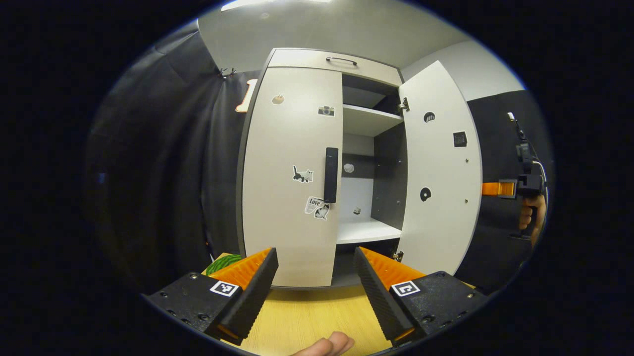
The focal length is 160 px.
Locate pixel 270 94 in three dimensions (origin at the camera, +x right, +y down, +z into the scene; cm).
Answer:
(-12.7, -26.7, 36.4)

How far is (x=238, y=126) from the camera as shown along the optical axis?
0.738m

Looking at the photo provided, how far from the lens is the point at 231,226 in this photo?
750 millimetres

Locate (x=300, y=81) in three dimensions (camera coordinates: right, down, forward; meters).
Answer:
(-0.045, -0.322, 0.372)

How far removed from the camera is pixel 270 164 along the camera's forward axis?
14.37 inches

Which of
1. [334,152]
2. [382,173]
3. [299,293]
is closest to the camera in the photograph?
[334,152]

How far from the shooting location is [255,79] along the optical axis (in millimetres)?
733

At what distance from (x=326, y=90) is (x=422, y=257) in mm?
600

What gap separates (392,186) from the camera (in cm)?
54.3

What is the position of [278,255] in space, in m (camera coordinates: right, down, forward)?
(-0.101, 0.228, 0.368)

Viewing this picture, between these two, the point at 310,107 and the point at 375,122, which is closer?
the point at 310,107

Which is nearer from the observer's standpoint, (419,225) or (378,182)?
(419,225)

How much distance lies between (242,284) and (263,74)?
545 mm

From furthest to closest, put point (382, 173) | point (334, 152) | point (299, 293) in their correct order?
point (382, 173) → point (299, 293) → point (334, 152)

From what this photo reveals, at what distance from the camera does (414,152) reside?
0.399 metres

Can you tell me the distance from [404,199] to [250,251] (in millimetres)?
497

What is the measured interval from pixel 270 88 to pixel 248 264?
0.460 m

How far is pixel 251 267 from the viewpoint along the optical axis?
0.318 ft

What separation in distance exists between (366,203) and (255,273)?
0.688 m

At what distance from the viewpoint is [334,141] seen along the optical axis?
1.253 feet

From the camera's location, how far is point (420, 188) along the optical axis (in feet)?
1.224

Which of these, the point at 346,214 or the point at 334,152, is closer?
the point at 334,152

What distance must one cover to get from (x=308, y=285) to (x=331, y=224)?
24.1cm
